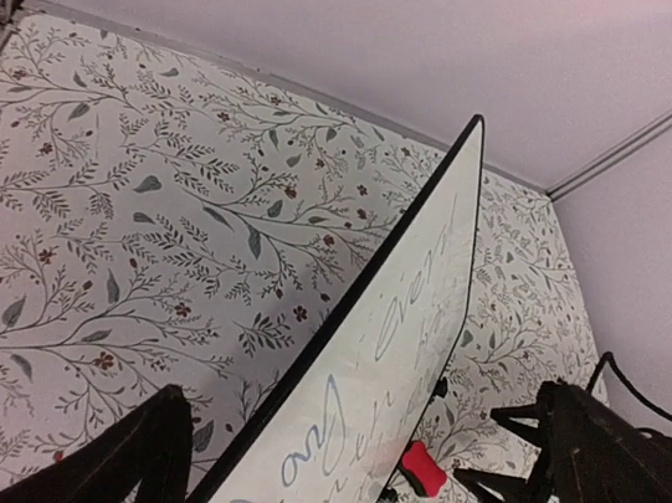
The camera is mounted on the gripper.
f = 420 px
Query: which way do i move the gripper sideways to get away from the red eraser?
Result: left
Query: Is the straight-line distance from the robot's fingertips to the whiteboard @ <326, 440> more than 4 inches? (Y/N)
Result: Y.
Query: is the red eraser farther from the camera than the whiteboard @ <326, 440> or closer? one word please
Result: farther
